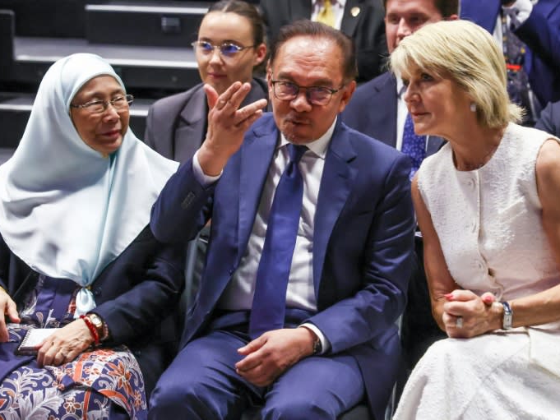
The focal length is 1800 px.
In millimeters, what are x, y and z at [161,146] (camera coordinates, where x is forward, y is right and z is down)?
(6815, -449, -240)

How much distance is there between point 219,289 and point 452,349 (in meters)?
0.90

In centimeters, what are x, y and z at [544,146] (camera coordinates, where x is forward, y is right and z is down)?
(451, 67, -16)

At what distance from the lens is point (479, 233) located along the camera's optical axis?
15.3 ft

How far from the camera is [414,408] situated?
4.37 metres

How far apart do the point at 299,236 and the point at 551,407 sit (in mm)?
1035

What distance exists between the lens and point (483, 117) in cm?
457

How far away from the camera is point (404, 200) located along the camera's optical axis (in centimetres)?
503

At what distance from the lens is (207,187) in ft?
15.9

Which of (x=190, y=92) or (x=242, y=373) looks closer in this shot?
(x=242, y=373)

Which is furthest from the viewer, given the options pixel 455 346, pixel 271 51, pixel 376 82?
pixel 376 82

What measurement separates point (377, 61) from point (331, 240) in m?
3.03

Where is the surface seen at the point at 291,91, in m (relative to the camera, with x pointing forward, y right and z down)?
(4.95, 0.03, -0.33)

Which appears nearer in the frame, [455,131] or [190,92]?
[455,131]

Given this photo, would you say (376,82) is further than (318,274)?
Yes

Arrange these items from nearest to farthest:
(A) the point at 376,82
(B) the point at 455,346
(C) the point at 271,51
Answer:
(B) the point at 455,346 → (C) the point at 271,51 → (A) the point at 376,82

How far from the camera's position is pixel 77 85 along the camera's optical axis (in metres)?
5.38

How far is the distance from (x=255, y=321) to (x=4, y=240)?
96 cm

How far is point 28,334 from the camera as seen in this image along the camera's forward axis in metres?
5.07

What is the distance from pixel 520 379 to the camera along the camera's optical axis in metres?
4.29

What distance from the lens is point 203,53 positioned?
23.0ft

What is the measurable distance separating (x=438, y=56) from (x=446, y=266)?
0.63 m

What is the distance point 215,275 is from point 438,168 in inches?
27.4
